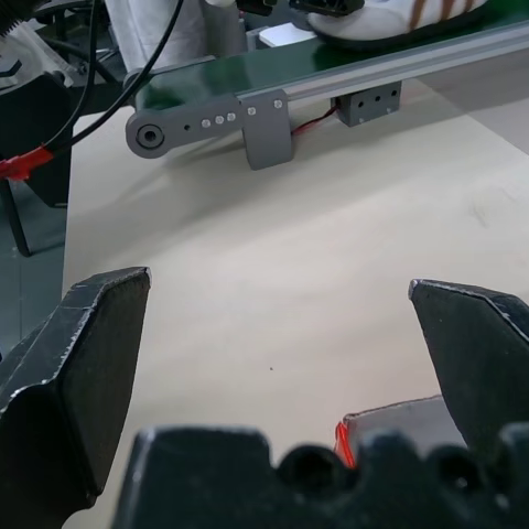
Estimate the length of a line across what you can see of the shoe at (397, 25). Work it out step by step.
Actual size ≈ 14.6 cm
Edges: (311, 25), (466, 25)
Size in the image = 466 − 311 = 155 px
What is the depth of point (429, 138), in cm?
39.7
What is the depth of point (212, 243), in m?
0.337
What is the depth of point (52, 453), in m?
0.063
